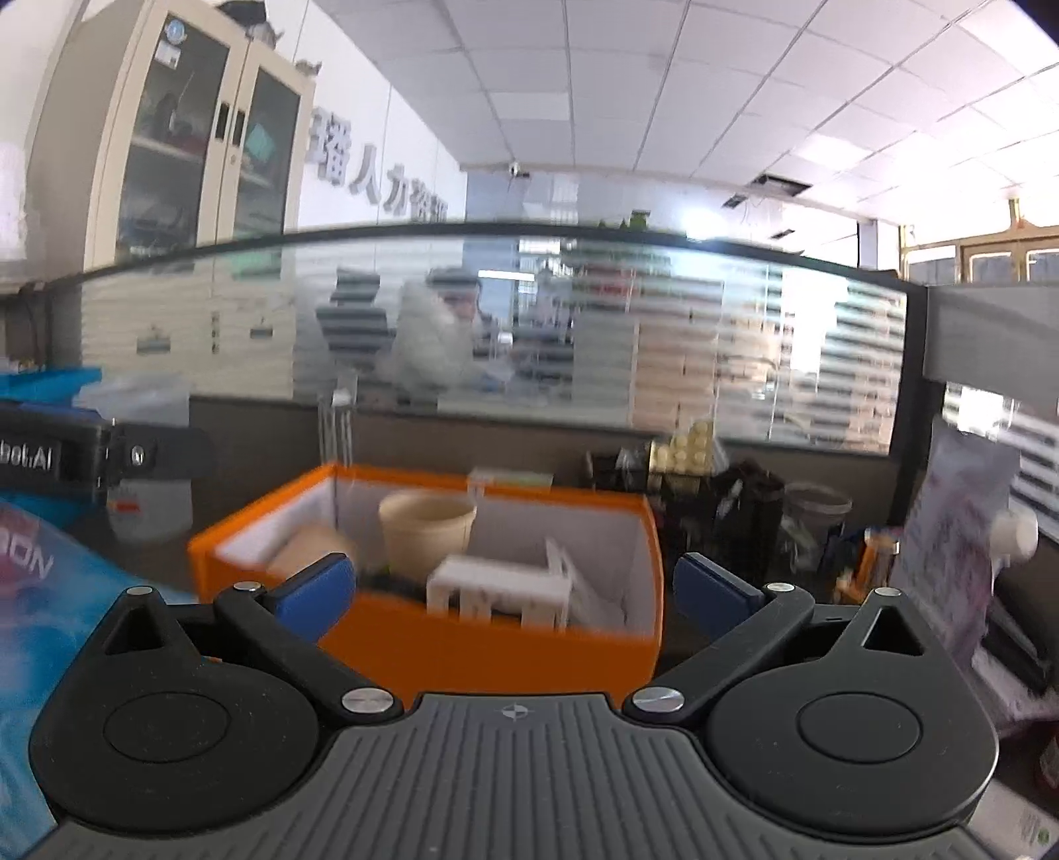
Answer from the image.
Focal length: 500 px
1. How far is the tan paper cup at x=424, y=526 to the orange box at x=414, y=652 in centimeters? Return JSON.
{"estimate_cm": 12.4}
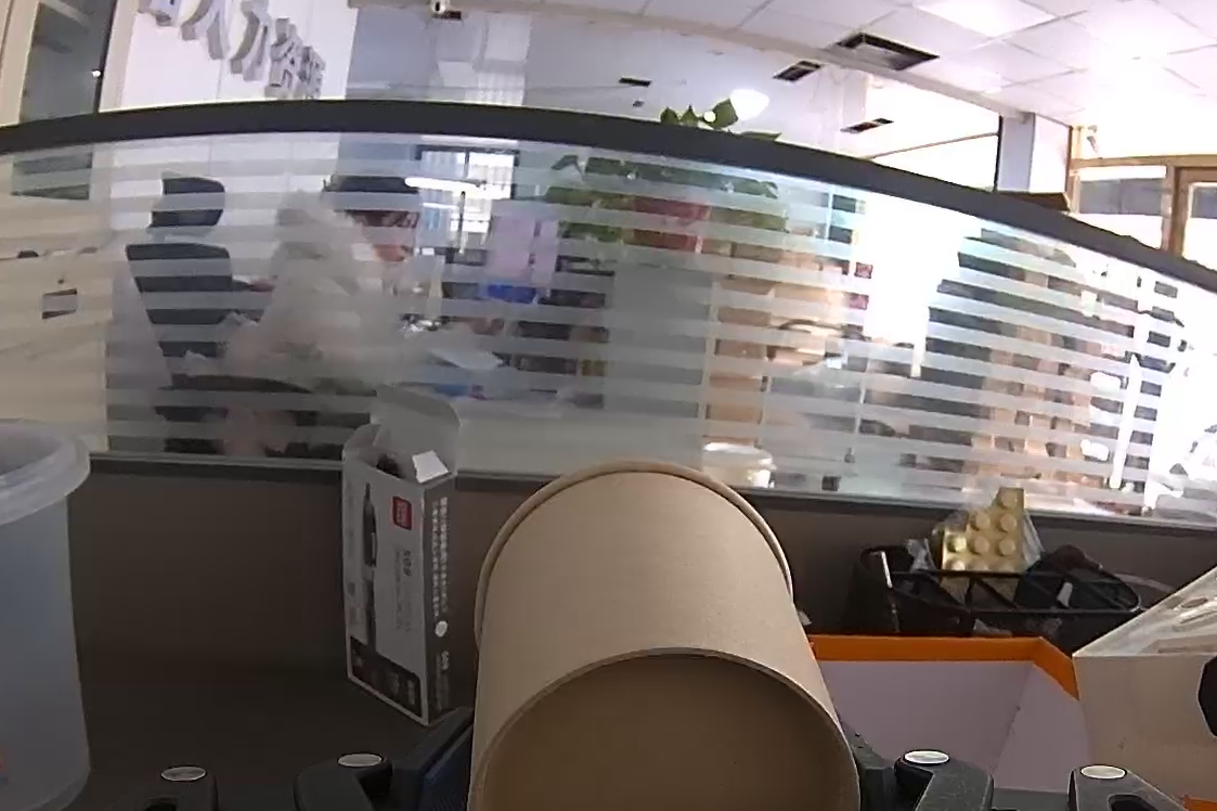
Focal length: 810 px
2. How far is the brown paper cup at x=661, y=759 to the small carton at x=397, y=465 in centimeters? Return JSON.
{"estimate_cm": 34.3}
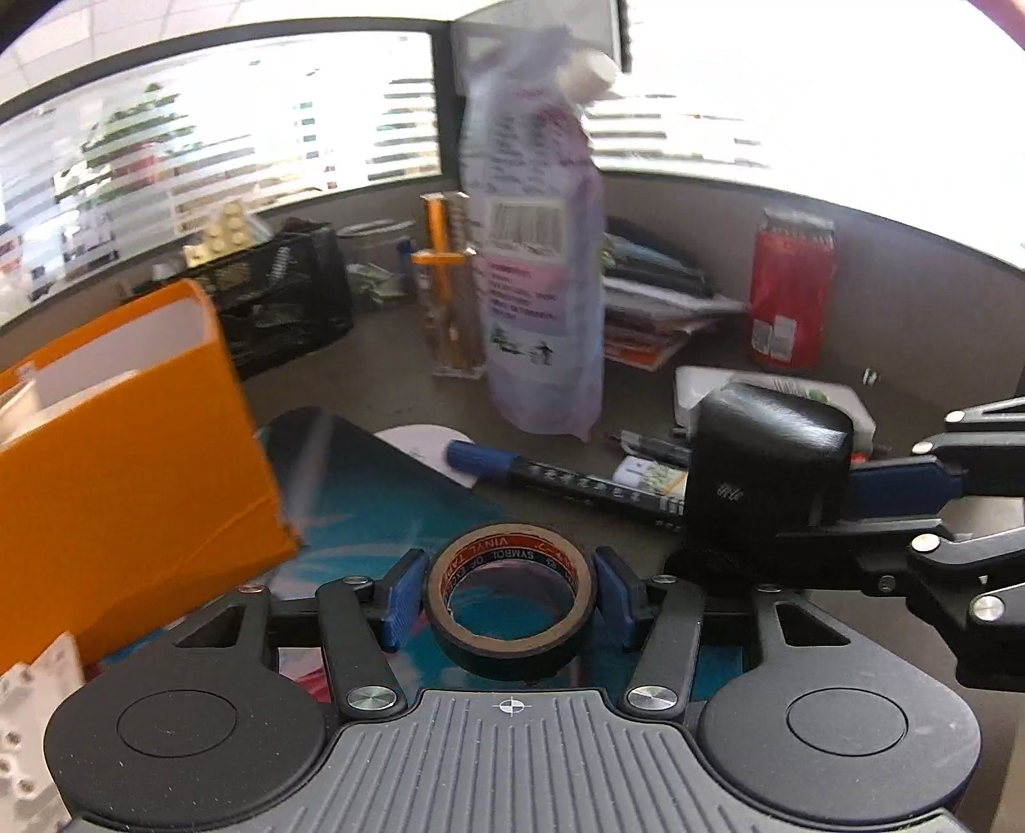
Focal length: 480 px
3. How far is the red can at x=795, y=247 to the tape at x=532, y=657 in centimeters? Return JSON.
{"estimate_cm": 29.5}
